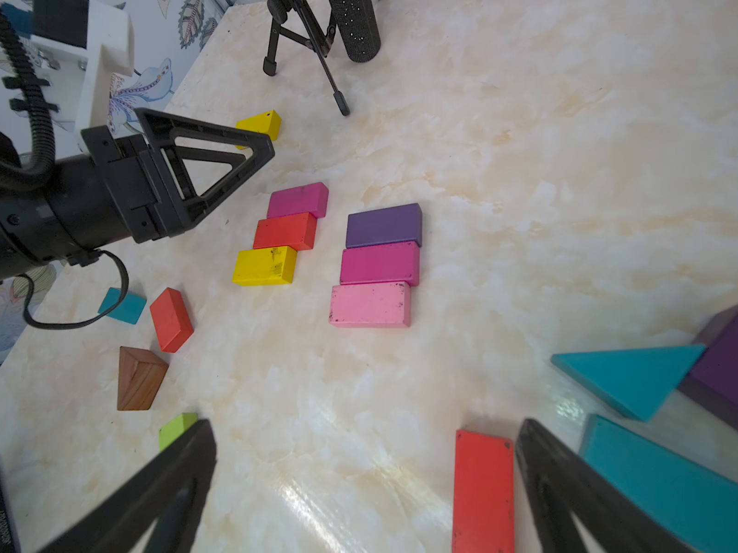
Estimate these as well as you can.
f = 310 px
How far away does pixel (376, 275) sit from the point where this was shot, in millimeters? 232 mm, roughly.
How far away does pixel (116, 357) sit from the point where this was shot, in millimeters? 352 mm, roughly.
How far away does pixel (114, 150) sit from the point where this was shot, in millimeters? 167 mm, roughly.
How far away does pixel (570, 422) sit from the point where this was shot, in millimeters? 172 mm, roughly.
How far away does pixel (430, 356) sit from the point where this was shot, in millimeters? 213 mm, roughly.
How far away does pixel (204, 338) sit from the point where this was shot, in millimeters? 305 mm, roughly.
